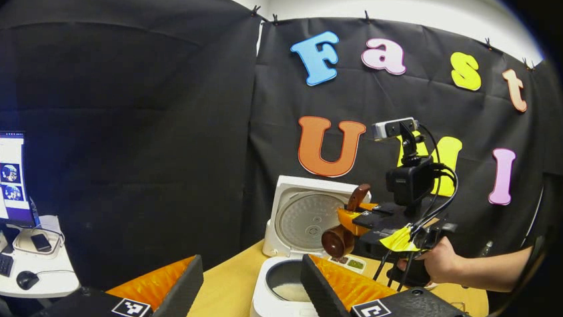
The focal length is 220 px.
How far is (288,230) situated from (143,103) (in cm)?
65.8

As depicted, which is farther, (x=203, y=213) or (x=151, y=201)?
(x=203, y=213)

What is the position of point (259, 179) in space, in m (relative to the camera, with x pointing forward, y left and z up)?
(1.015, 0.104, -0.117)

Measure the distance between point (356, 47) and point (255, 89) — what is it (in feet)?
1.898

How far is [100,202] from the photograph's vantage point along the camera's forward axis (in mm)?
508

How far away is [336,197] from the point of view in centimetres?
43.8

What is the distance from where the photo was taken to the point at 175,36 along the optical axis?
63.7cm

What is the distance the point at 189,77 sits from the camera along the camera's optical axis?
0.734 metres

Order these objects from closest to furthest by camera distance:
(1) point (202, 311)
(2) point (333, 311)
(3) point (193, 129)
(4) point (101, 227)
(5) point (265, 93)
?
1. (2) point (333, 311)
2. (1) point (202, 311)
3. (4) point (101, 227)
4. (3) point (193, 129)
5. (5) point (265, 93)

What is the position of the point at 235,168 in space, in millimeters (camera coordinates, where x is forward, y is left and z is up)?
(977, 216, -53)

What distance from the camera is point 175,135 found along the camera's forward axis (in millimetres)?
728

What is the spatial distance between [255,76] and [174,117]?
51.2 centimetres

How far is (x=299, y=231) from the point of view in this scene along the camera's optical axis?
0.477m

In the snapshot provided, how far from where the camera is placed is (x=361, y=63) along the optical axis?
2.879 ft

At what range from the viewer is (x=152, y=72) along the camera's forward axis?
606mm

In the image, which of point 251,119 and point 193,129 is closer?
point 193,129

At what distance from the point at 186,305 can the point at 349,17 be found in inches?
52.36
